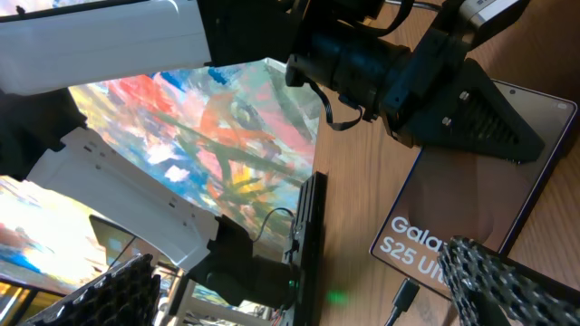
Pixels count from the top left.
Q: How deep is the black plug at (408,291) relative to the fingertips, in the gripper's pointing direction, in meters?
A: approximately 0.096m
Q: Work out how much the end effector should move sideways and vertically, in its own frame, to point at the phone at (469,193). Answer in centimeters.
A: right: 13.2cm, then down: 3.8cm
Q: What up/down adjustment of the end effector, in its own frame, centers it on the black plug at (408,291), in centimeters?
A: down: 11.7cm
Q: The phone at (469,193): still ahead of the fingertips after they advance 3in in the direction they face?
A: yes
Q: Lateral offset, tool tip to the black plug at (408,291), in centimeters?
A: right: 9.5cm
